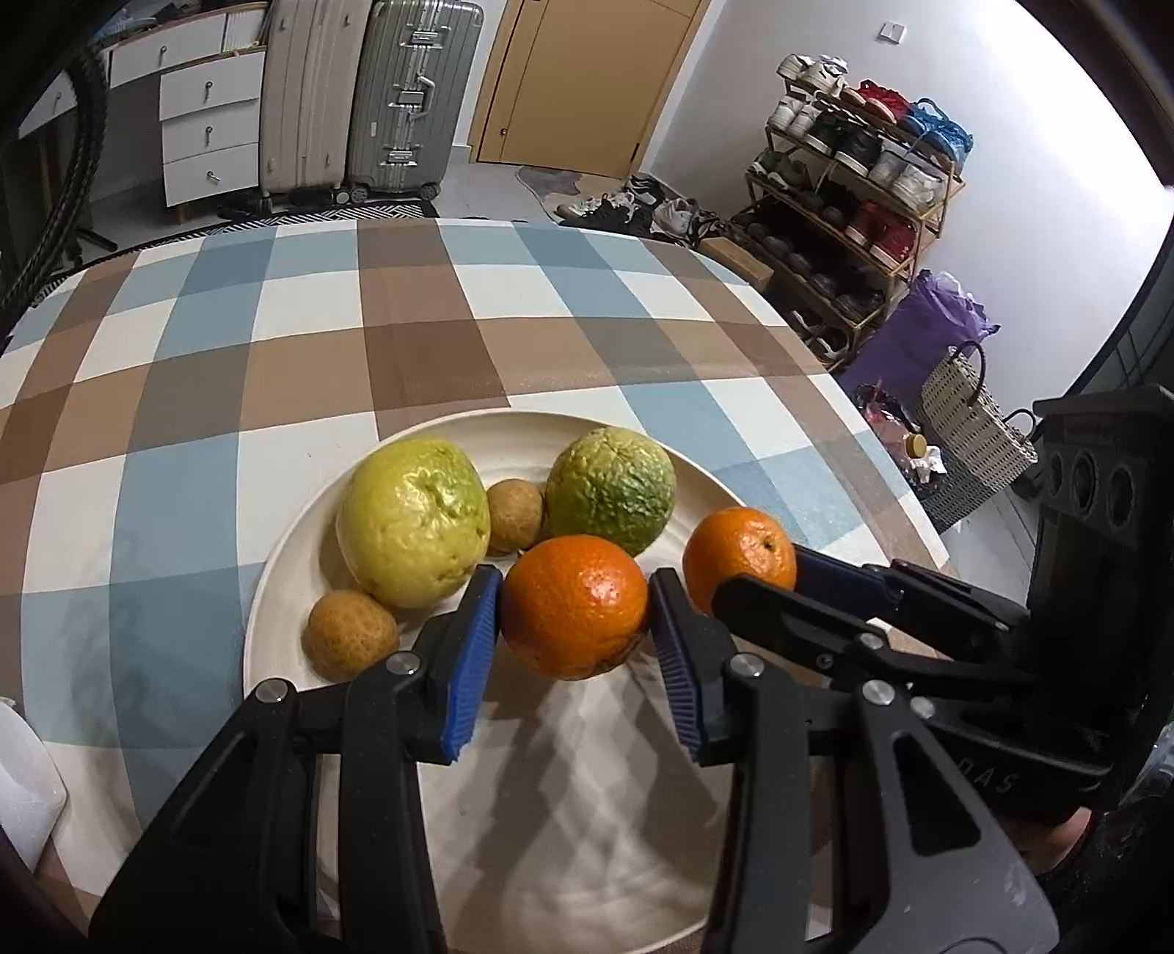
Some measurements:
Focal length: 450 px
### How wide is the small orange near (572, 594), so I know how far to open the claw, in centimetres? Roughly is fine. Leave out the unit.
4

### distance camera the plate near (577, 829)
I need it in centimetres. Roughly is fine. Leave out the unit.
11

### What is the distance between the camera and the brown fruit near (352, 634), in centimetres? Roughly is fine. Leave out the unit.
11

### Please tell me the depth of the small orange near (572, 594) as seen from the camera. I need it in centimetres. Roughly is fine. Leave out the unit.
10

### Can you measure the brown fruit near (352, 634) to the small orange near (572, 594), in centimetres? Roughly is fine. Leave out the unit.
6

